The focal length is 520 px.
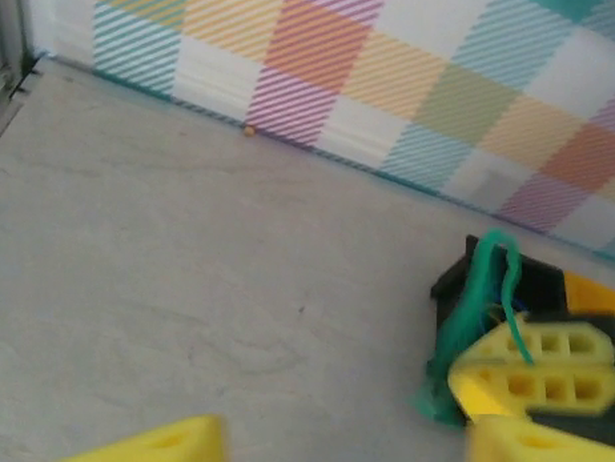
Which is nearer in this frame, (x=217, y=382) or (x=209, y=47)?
(x=217, y=382)

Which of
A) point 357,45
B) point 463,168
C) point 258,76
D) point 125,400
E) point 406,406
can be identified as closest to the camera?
point 125,400

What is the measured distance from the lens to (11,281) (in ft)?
1.441

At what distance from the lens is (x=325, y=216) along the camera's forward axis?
58.3 cm

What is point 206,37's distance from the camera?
1.804ft

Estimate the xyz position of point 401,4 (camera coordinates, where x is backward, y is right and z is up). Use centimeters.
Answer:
(-49.0, 8.8, 21.2)

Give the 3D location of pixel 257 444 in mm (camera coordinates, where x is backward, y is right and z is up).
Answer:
(-429, -41, -176)

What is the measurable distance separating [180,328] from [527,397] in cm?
33.3

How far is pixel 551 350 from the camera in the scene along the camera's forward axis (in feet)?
0.691

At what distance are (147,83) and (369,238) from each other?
1.007 feet

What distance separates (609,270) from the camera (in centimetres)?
70.3

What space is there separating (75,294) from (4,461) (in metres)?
0.133

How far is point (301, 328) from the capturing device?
19.66 inches

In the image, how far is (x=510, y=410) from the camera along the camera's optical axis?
19.0cm

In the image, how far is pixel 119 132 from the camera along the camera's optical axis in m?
0.554

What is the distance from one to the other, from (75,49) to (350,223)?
354 millimetres

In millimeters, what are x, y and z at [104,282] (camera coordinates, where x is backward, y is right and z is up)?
(-463, -175, -45)

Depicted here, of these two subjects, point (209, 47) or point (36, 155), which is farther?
point (209, 47)

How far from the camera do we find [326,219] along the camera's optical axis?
1.907 ft

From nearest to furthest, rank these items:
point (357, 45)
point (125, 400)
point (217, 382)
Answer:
point (125, 400), point (217, 382), point (357, 45)

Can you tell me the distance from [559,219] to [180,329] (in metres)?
0.517

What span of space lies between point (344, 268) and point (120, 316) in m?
0.224

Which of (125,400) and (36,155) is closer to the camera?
(125,400)
